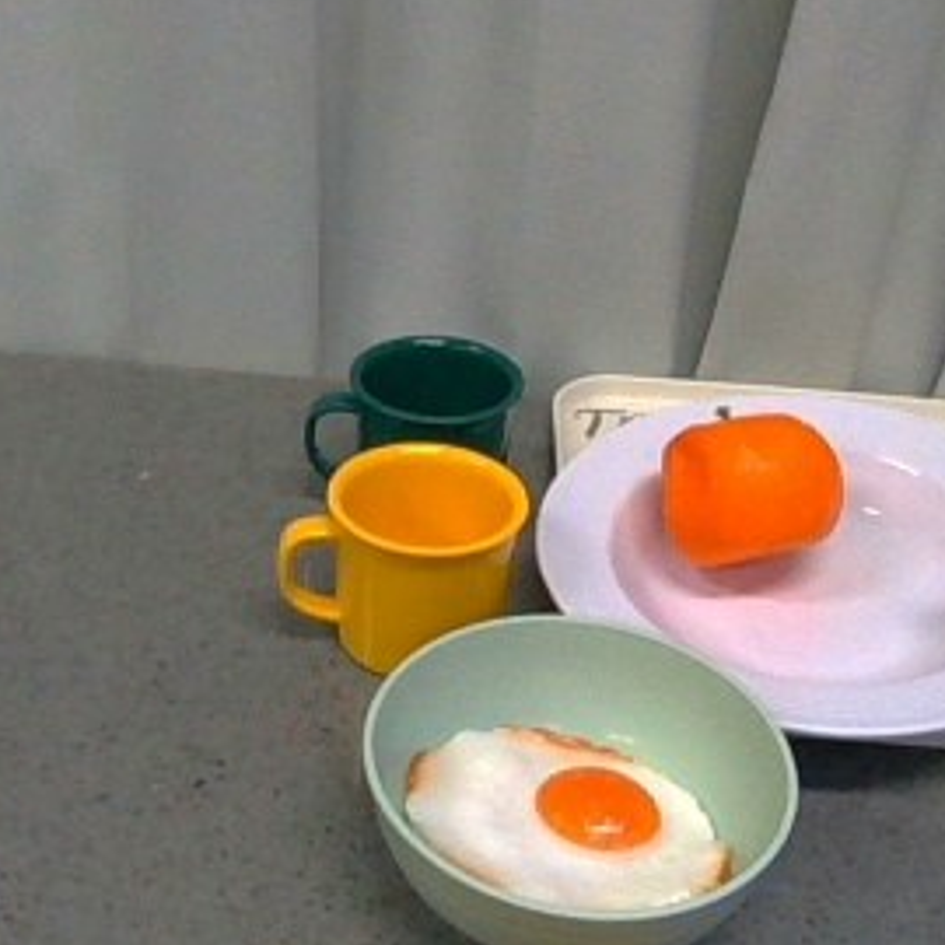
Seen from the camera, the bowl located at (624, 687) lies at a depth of 19.3in.
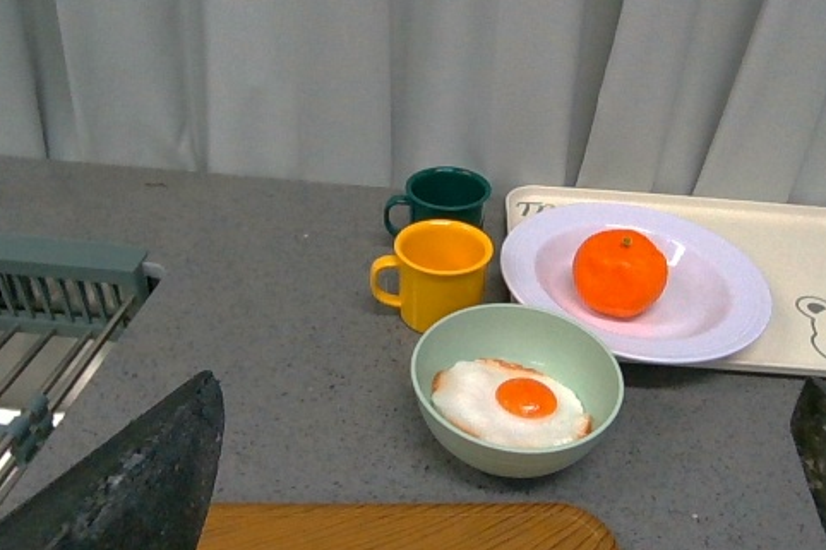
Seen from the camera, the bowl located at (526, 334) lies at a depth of 19.4in.
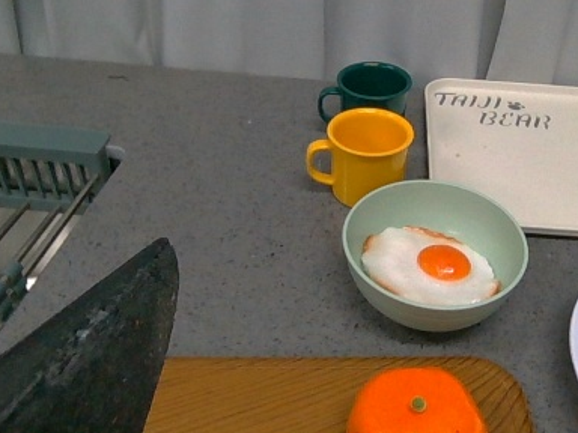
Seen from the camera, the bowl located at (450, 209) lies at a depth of 19.3in.
